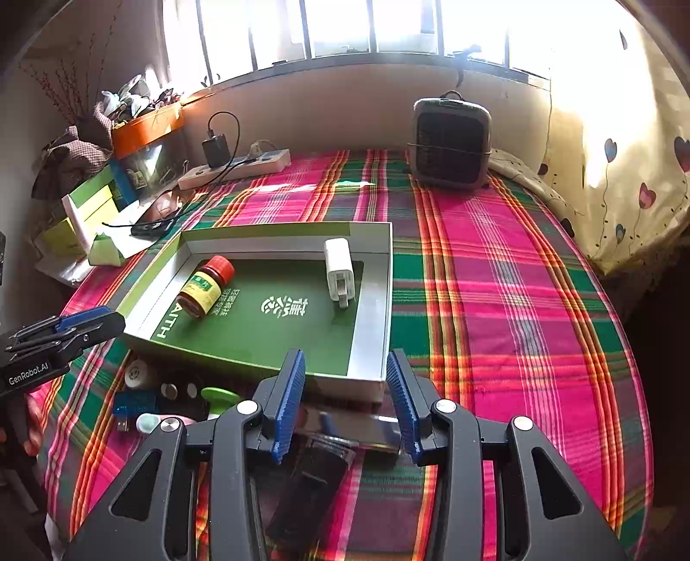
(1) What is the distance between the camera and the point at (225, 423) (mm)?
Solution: approximately 68 mm
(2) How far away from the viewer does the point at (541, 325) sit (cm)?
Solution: approximately 17.7 cm
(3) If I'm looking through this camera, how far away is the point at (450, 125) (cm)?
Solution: approximately 28.6 cm
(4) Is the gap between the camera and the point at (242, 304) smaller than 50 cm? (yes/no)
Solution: yes
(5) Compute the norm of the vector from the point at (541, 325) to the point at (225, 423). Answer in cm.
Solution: approximately 23.2 cm
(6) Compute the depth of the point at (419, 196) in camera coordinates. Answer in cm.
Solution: approximately 33.6 cm
